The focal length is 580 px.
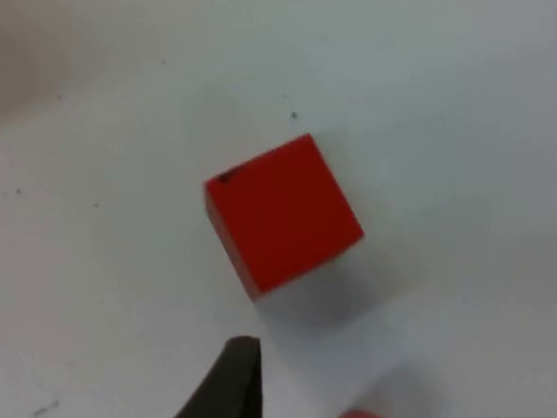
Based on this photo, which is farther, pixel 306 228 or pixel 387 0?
pixel 387 0

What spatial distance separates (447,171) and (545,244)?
0.062 meters

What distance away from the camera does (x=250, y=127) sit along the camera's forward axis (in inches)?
11.44

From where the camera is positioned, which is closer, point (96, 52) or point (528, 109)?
point (96, 52)

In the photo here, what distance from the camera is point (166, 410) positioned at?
0.256m

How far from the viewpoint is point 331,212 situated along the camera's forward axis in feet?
0.764

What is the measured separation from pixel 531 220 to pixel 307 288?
12.3 centimetres

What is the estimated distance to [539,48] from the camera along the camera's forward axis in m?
0.322

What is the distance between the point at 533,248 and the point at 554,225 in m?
0.018

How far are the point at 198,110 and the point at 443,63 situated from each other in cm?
13.3

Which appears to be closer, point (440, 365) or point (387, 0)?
point (440, 365)

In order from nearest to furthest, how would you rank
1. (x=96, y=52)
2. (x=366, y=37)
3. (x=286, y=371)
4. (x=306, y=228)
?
1. (x=306, y=228)
2. (x=286, y=371)
3. (x=96, y=52)
4. (x=366, y=37)

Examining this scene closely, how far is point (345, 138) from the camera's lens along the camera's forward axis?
296 mm

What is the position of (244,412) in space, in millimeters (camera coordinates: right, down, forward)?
(-5, 29, 84)

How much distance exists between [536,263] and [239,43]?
188mm

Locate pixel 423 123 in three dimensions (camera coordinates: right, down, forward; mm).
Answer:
(75, -45, 303)

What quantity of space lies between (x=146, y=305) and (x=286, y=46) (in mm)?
148

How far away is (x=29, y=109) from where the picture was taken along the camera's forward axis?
0.279m

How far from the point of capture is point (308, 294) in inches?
10.84

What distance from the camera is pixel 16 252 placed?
0.263 m

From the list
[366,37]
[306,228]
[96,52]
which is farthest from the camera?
[366,37]

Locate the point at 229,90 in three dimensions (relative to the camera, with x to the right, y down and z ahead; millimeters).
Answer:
(-24, -59, 294)

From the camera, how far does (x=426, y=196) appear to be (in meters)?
0.294
